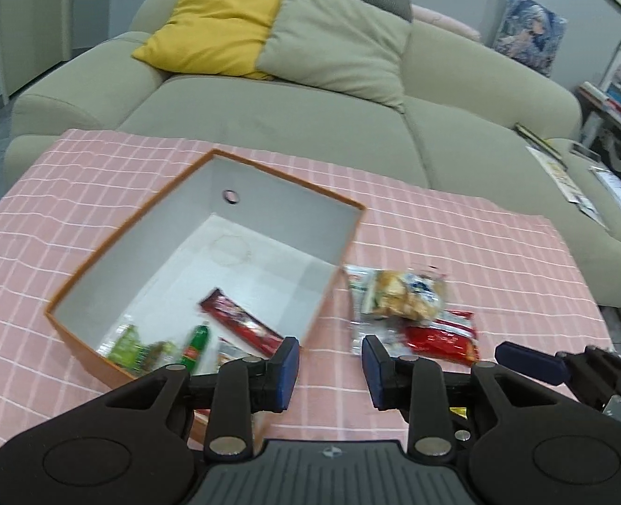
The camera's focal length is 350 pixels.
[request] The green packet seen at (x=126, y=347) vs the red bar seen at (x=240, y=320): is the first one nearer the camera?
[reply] yes
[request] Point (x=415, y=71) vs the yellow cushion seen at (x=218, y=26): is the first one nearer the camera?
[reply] no
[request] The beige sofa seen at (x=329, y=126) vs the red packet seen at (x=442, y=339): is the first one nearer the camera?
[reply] no
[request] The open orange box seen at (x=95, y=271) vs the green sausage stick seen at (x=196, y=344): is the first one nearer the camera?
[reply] yes
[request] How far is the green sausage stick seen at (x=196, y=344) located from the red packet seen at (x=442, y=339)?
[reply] 29.7 cm
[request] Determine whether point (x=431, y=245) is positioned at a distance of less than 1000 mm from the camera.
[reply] yes
